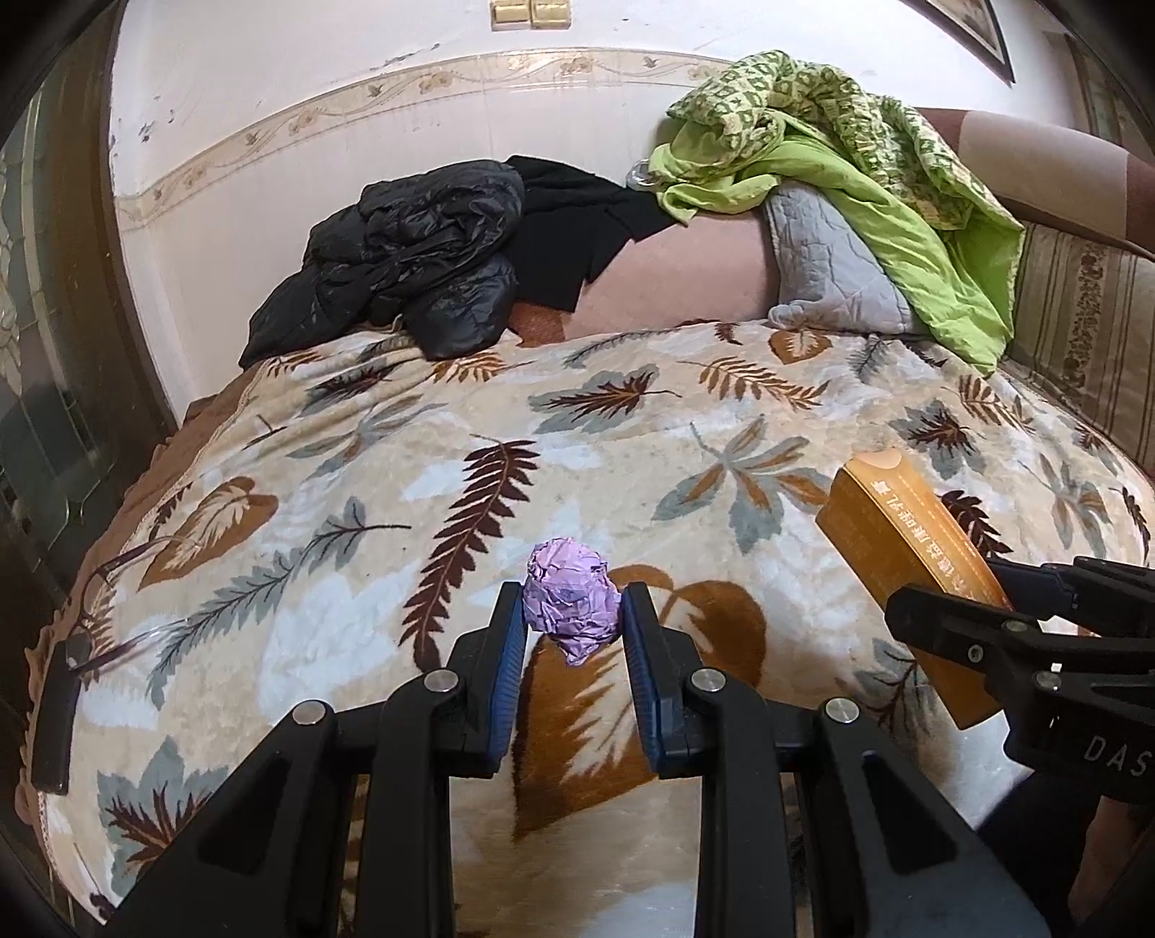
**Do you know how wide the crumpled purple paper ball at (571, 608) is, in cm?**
approximately 3.1cm

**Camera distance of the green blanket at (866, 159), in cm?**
approximately 54.1cm

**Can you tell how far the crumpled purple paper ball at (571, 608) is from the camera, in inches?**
approximately 4.2in

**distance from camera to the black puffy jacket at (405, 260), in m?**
approximately 0.555m

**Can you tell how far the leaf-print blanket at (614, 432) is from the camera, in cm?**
approximately 38.5cm

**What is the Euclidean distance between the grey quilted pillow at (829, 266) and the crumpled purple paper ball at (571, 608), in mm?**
approximately 708mm

